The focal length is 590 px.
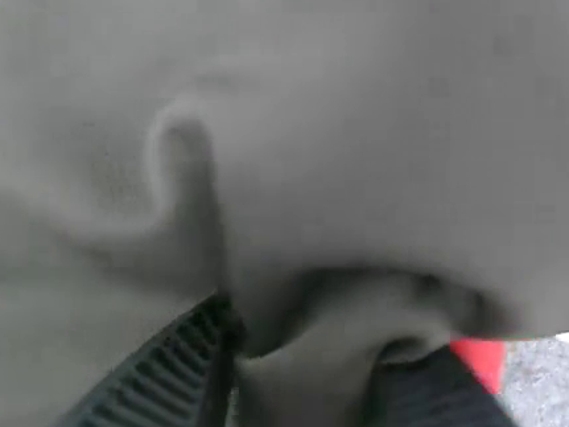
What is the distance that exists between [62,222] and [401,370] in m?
0.089

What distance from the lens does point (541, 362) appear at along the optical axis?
0.201m

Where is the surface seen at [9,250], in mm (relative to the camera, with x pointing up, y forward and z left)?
(-9, 152, 68)

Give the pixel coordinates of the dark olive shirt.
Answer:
[276,83]

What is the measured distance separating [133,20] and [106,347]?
8.0 cm

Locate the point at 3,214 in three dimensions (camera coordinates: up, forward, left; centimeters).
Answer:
(0.0, 14.9, 6.8)

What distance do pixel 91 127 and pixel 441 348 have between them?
0.092 metres

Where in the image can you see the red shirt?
[482,362]

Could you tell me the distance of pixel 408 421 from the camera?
89 mm

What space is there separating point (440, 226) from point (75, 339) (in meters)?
0.100

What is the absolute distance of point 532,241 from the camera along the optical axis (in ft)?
0.333

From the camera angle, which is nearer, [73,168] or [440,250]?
[440,250]

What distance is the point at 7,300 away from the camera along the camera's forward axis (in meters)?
0.155

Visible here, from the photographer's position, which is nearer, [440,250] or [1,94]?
[440,250]

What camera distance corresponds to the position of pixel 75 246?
0.485ft

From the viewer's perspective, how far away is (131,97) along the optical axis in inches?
5.37

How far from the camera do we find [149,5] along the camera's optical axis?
5.29 inches

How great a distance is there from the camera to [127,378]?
0.098 meters

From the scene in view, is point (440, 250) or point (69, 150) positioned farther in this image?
point (69, 150)
